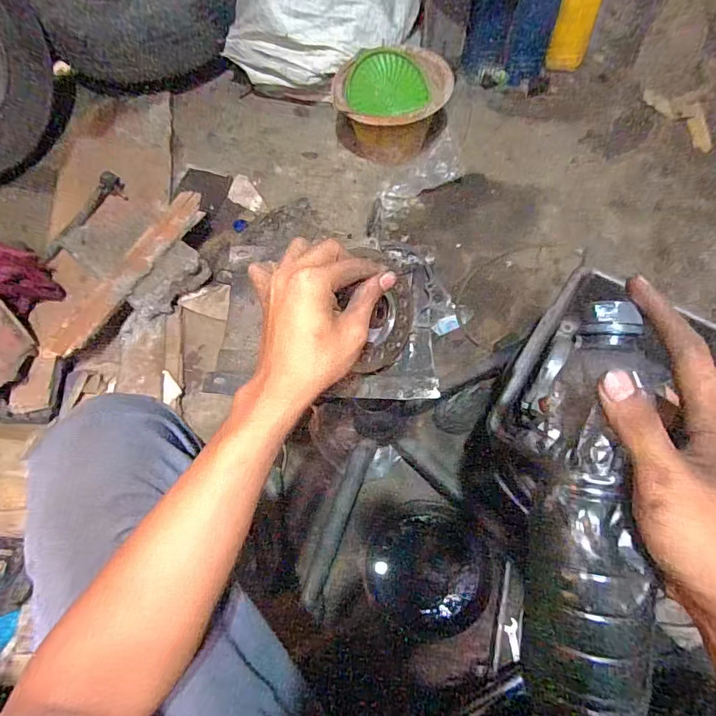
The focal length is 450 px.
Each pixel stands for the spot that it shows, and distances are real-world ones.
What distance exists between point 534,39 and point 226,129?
2.579 ft

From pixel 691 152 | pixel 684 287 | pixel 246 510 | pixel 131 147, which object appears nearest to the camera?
pixel 246 510

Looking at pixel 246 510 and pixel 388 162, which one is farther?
pixel 388 162

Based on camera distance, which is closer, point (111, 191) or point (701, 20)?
point (111, 191)

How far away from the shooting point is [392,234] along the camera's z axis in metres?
1.00

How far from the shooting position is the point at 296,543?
72.1 cm

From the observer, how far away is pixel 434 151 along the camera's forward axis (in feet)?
3.33

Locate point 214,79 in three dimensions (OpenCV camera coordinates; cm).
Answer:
(-40.3, -78.1, 126.0)

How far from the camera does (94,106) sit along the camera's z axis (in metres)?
1.17

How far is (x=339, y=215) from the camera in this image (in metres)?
1.04

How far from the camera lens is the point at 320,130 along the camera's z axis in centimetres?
113.6

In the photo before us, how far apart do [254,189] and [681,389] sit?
40.01 inches

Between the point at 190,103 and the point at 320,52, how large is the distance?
41.6 centimetres

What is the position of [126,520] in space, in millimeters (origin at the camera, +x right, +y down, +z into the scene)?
(-166, 116, 322)

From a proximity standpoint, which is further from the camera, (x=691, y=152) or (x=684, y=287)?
(x=691, y=152)

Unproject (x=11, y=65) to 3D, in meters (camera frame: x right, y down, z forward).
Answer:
(-0.830, -0.702, 1.075)

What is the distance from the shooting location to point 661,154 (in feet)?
3.44

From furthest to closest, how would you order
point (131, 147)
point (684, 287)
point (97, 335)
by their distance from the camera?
point (131, 147) → point (684, 287) → point (97, 335)

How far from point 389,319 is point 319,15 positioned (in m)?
0.90

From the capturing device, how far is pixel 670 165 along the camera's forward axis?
3.394ft

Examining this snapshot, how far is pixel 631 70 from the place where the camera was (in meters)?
1.13

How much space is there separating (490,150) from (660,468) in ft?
3.47

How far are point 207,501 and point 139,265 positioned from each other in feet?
2.30
